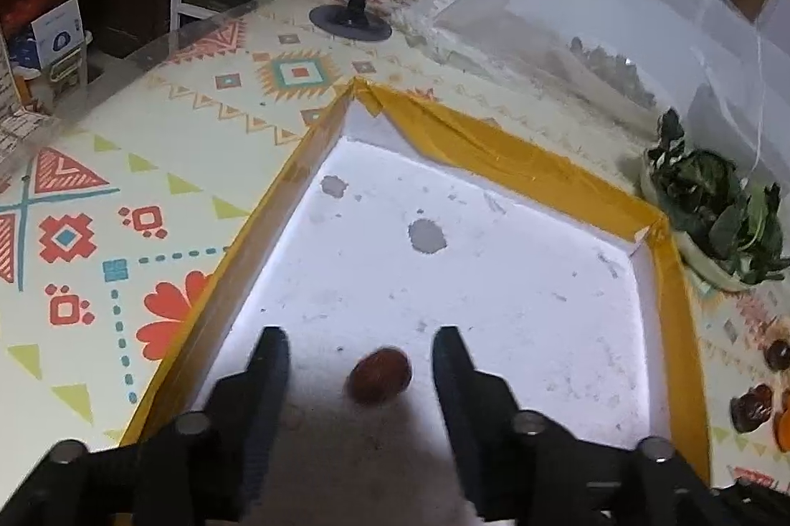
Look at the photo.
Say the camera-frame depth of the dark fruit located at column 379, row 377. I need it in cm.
15.6
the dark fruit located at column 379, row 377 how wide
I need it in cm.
2.6
